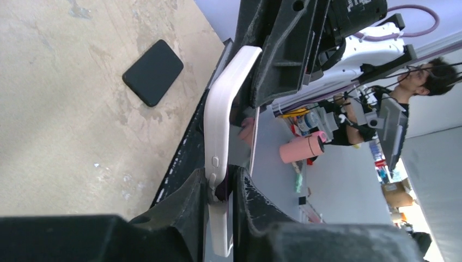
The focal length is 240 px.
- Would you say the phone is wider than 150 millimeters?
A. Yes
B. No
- B. No
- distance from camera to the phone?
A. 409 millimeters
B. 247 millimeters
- A. 409 millimeters
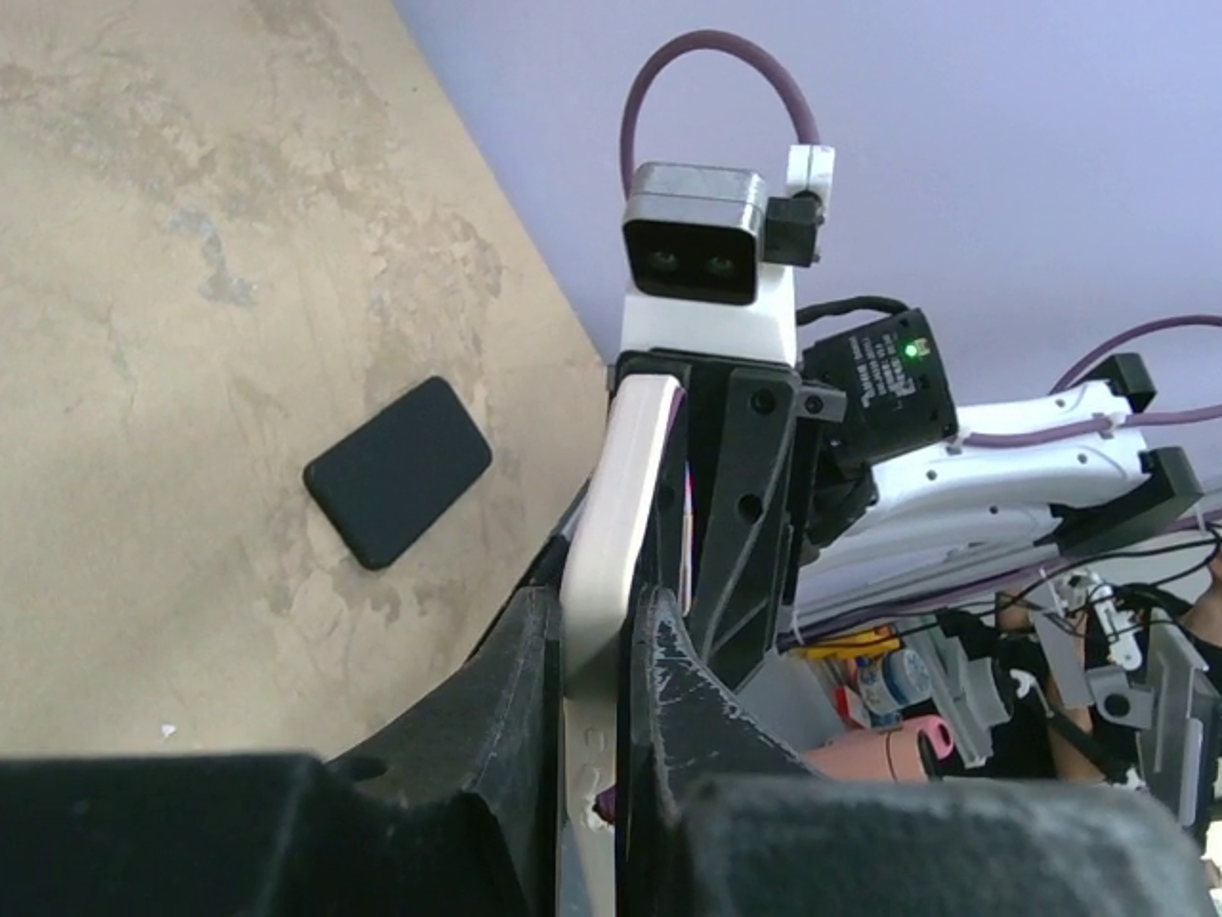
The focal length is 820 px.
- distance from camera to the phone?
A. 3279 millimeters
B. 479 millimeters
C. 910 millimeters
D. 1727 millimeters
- B. 479 millimeters
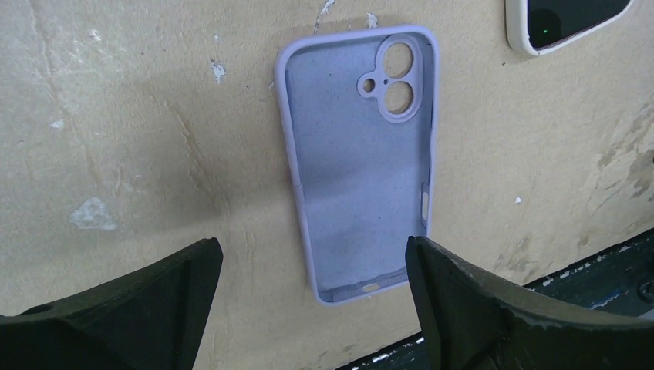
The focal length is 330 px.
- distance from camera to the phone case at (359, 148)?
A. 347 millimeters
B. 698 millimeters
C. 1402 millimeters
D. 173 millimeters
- D. 173 millimeters
